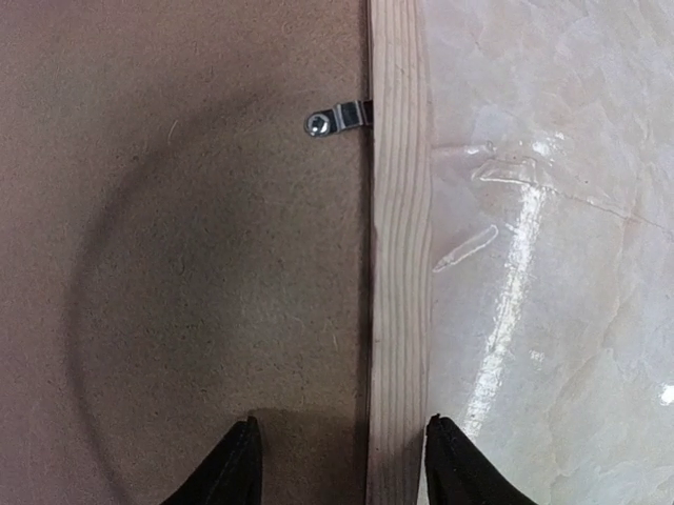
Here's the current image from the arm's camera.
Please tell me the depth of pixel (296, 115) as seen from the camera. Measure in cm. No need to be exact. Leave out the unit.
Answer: 11
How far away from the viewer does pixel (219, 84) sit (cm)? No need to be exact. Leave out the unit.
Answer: 11
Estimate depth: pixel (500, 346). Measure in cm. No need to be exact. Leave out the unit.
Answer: 10
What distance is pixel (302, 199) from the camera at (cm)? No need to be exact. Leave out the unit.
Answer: 10
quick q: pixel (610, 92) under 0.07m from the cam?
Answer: No.
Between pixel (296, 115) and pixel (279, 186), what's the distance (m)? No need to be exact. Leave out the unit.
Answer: 0.02
